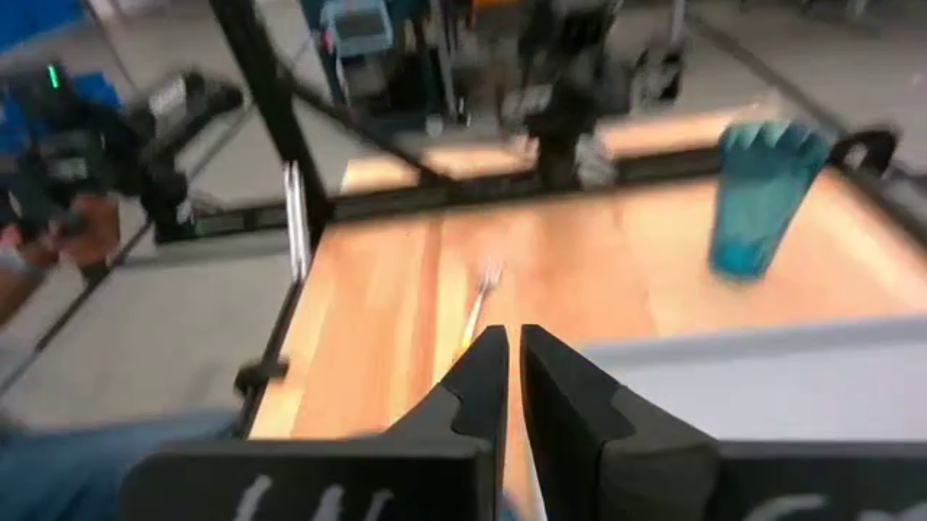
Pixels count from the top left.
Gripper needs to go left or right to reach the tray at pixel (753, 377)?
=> Right, judging by the image.
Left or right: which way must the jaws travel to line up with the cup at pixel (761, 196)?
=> Right, that's it.
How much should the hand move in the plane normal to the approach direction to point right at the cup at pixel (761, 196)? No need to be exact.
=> The gripper should go 0.27 metres right and 0.04 metres down.
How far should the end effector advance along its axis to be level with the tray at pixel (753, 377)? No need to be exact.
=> That'd be 0.26 metres.
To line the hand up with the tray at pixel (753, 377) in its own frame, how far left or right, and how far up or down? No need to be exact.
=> It's 0.25 metres right and 0.19 metres down.
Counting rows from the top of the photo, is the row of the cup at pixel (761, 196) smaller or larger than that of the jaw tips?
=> The row number is smaller for the cup at pixel (761, 196).
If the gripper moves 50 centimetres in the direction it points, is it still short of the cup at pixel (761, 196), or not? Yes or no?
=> no
